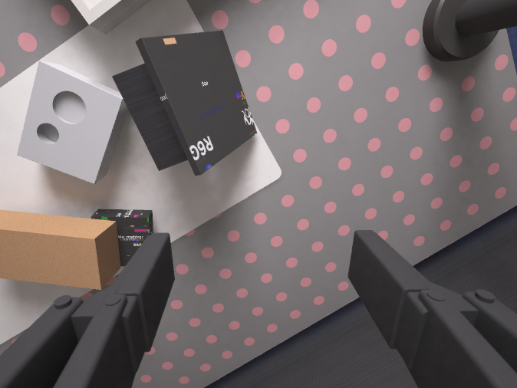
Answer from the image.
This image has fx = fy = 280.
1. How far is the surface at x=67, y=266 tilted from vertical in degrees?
79
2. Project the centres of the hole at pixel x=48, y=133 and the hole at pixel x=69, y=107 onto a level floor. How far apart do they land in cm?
4
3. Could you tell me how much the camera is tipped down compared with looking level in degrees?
68
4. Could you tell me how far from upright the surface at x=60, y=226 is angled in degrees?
0
